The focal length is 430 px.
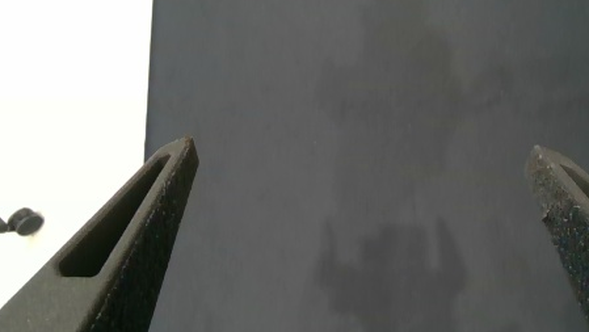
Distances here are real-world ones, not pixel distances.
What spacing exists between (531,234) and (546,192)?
1.007 feet

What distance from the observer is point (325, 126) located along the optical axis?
42.8 centimetres

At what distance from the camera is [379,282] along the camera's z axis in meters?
0.40

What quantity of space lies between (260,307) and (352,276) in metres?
0.10

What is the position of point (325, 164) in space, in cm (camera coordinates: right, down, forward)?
(3.2, -0.1, 42.5)

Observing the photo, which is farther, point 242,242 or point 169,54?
point 169,54

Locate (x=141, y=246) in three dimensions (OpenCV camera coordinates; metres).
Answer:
(-0.030, 0.016, 0.087)

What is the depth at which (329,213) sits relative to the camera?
0.42 metres

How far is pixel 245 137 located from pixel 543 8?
0.32 m

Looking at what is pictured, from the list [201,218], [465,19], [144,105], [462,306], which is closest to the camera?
[462,306]

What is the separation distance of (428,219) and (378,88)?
0.14 meters

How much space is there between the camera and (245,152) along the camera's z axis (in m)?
0.45

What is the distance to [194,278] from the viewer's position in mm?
446

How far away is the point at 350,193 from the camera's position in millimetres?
416

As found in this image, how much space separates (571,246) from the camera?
96 mm

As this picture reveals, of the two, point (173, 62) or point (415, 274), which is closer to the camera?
point (415, 274)

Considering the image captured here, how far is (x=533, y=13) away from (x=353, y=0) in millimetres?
175

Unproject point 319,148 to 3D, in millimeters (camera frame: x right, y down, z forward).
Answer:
(26, -17, 428)

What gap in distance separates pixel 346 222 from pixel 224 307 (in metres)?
0.15

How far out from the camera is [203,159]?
457mm

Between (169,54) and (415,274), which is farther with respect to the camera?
(169,54)

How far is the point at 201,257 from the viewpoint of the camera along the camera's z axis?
446 millimetres

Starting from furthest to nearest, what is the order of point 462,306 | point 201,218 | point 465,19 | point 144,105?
1. point 144,105
2. point 201,218
3. point 465,19
4. point 462,306
